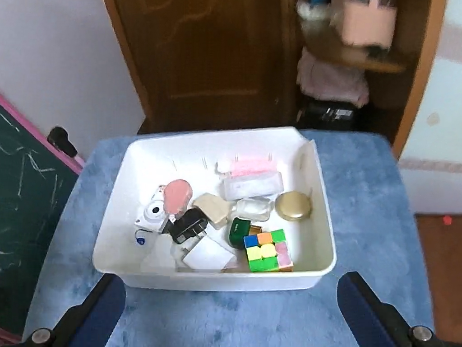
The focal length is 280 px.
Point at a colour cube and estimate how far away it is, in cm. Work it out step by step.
Position in the image: (266, 250)
Edge pixels: (247, 257), (288, 249)
Apparent span = √((288 − 247)² + (257 − 249)²) = 42 px
Real span ≈ 5.1 cm
Distance from the camera = focal length × real span / apparent span = 280 × 5.1 / 42 = 34.0 cm
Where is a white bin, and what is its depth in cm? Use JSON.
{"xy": [154, 162], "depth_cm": 49.5}
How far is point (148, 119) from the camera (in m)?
1.633
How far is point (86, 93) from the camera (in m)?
1.050
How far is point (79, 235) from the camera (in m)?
0.457
